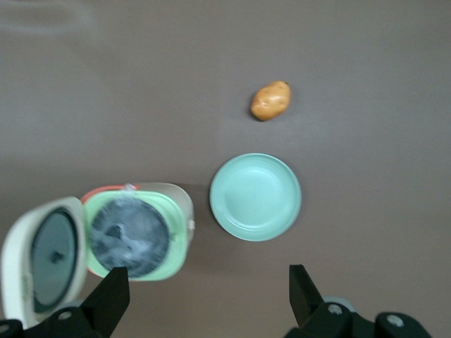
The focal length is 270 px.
Q1. find the forward offset of the lid @ (43, 257) from the fingertips along the approach axis
In metres, please. Just the number.
A1. 0.210

Q2. Left or right: which way must the jaws travel to line up with the lid @ (43, 257)?
A2. left

